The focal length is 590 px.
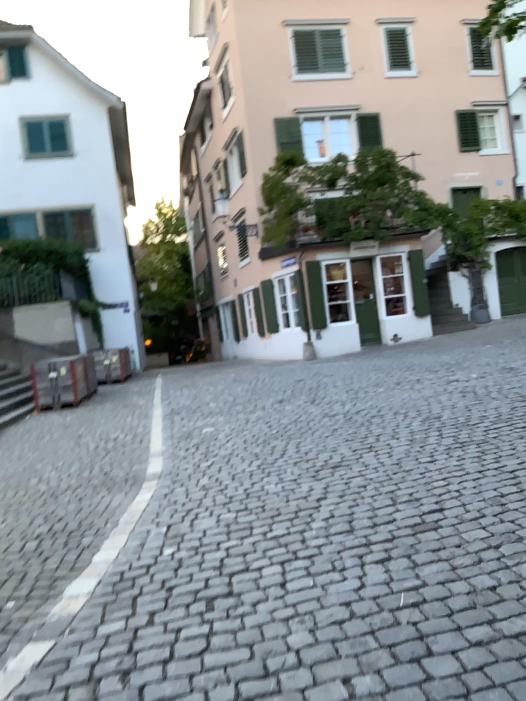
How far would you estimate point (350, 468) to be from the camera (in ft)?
15.4

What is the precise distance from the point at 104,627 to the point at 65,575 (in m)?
0.81

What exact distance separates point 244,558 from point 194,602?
1.60 feet

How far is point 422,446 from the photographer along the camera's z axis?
4.95 meters

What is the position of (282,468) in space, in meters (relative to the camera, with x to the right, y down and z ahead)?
(0.17, 1.05, 4.95)

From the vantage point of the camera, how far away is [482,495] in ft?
12.3

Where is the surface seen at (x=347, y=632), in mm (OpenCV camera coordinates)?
(357, 1199, 2439)

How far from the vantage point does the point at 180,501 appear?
4.50 meters

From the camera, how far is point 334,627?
2.49 m

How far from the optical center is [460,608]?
2.53 metres

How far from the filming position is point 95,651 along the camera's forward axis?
8.37 feet

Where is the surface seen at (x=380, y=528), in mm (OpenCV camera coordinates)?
(701, 1094, 3473)

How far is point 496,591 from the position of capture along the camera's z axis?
2.63 m

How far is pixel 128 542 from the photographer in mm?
3838
